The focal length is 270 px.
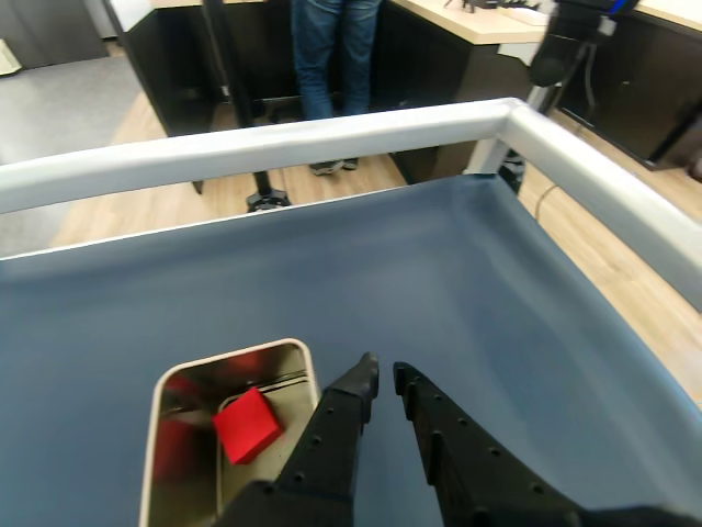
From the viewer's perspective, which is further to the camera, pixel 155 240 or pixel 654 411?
pixel 155 240

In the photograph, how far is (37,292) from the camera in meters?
0.268

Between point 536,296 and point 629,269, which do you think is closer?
point 536,296

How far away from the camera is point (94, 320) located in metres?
0.254

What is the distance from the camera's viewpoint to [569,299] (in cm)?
25.9

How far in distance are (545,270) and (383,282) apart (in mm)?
166

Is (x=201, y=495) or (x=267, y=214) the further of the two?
(x=267, y=214)

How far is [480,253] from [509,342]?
0.096 meters

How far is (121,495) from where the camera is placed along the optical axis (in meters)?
0.185

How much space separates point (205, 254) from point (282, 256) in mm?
83

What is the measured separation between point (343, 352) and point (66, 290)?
28.6cm

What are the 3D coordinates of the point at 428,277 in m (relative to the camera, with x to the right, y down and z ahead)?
(0.087, 0.014, 0.277)

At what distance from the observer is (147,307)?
0.855 feet

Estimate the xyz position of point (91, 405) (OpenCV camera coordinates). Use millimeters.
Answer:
(-203, 115, 215)

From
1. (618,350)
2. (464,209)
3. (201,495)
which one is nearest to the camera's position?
(201,495)

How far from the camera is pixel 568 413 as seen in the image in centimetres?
21.1

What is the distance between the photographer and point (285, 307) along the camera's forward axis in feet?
0.855

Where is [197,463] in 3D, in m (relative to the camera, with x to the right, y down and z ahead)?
(-0.095, 0.131, 0.176)

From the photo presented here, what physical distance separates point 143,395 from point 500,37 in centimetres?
116.0

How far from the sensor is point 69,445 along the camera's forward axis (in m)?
0.200

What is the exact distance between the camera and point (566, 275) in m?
0.271

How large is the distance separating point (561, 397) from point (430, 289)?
0.432ft

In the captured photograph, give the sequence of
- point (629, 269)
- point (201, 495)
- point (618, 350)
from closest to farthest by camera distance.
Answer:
point (201, 495)
point (618, 350)
point (629, 269)
